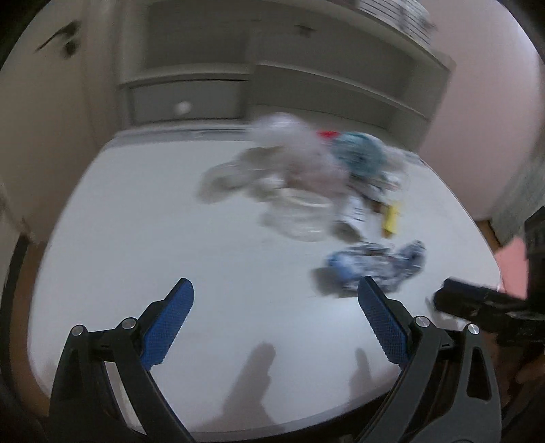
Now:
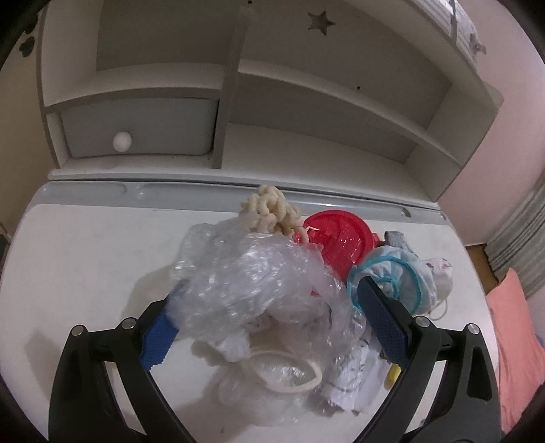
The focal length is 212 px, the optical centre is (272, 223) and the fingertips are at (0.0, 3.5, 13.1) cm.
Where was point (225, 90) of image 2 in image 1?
[249, 74]
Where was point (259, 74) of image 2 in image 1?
[270, 64]
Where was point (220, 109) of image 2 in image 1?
[246, 88]
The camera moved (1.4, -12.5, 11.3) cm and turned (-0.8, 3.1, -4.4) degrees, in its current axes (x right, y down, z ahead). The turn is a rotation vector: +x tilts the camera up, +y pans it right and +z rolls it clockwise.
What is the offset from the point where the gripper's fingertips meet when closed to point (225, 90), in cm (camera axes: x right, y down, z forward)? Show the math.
Match in image 1: (249, 74)
Lens distortion: too large to triangulate
Depth ≈ 18.2 cm
Right of the camera ≈ -4.8 cm
Down from the camera ≈ -13.6 cm
From the fingertips = (right, down, depth) - fingertips = (-4.8, -13.6, 18.2) - (0.0, 3.5, 13.1) = (-4.8, -17.1, 5.1) cm
Between the fingers? no
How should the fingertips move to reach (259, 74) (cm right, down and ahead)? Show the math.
Match in image 1: (270, 64)
Lens distortion: too large to triangulate
Depth ≈ 17.6 cm
Right of the camera ≈ -1.3 cm
Down from the camera ≈ -15.2 cm
From the fingertips = (right, down, depth) - fingertips = (-1.3, -15.2, 17.6) - (0.0, 3.5, 13.1) = (-1.3, -18.7, 4.5) cm
Between the fingers? no
